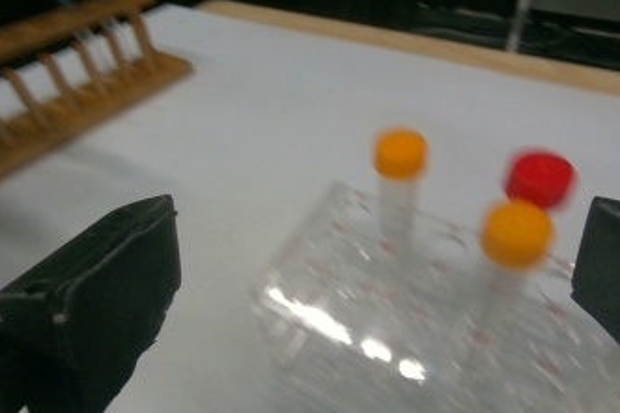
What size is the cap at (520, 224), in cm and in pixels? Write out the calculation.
Physical size ≈ 2.2 cm
Edge pixels: (503, 264), (530, 202)
Apparent size = √((530 − 503)² + (264 − 202)²) = 68 px
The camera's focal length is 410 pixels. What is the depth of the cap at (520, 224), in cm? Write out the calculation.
Distance = focal length × physical size ÷ apparent size = 410 × 2.2 ÷ 68 = 13.3 cm
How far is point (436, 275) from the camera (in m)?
0.17
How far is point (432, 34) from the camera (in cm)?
198.1
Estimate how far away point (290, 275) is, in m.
0.17
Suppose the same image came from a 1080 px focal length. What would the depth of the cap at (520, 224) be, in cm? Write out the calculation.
Distance = focal length × physical size ÷ apparent size = 1080 × 2.2 ÷ 68 = 34.9 cm
